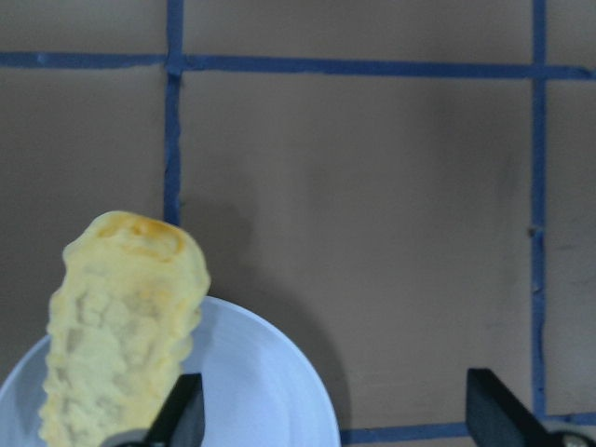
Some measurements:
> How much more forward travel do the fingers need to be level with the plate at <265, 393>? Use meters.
Roughly 0.11m
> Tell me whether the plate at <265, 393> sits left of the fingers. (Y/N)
Y
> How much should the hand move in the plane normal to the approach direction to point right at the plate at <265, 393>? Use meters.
Left: 0.03m and down: 0.06m
